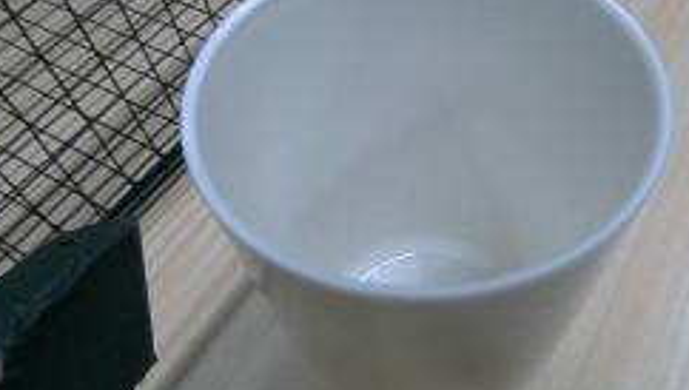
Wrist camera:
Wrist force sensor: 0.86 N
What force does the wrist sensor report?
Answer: 0.86 N
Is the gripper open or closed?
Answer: It's not clear, since only one dark piece that may be a gripper finger is in view at the lower left.
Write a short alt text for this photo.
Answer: A close view into an empty white cup on a light wood-grain surface, with black wire mesh nearby.
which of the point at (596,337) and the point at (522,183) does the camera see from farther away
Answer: the point at (596,337)
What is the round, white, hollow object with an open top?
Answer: A cup
